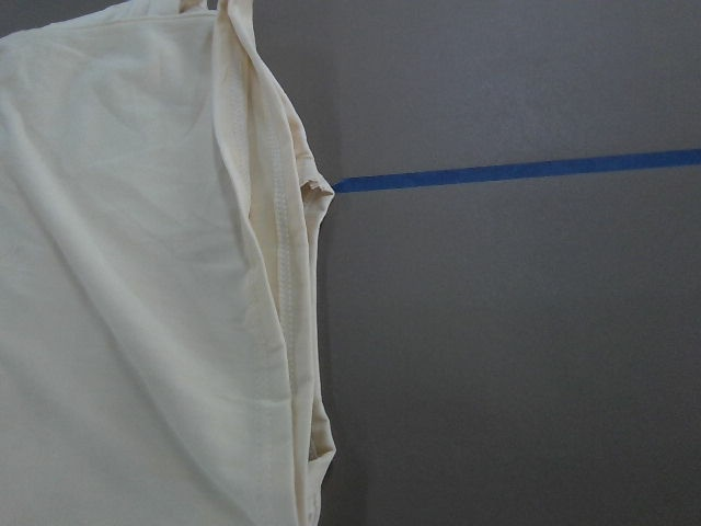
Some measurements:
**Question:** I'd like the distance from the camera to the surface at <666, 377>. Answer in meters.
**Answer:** About 0.254 m

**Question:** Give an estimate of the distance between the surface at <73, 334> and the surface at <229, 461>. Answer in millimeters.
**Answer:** About 124 mm

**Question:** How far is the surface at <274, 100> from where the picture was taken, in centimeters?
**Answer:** About 32.3 cm

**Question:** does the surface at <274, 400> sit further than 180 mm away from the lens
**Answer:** Yes

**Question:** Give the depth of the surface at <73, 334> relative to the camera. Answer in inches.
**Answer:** About 11.9 in

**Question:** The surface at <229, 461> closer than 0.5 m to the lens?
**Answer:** Yes

